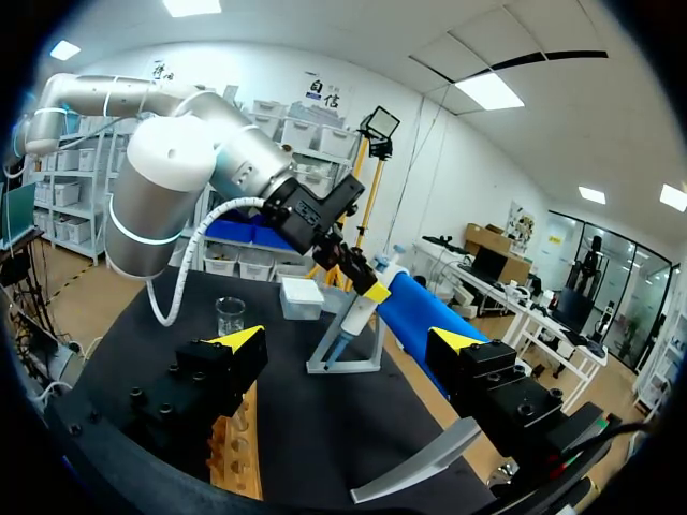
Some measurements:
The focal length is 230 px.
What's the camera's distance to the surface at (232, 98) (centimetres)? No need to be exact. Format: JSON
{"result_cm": 133}
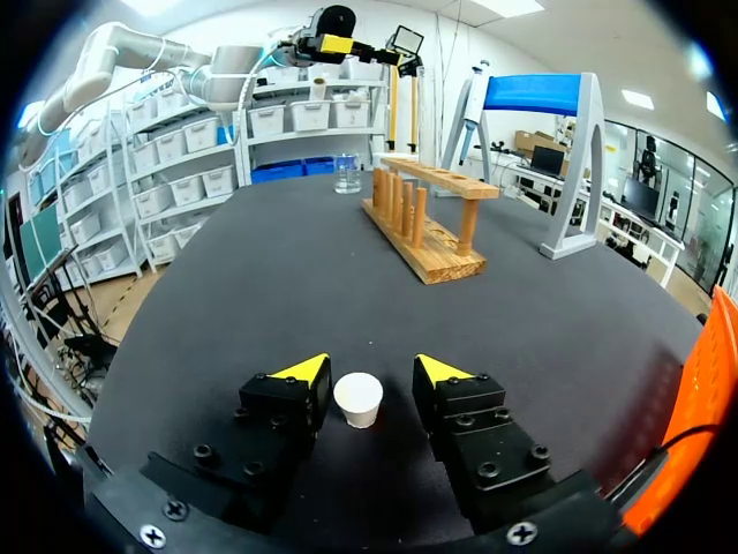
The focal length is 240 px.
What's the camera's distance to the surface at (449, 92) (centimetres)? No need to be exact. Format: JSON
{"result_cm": 216}
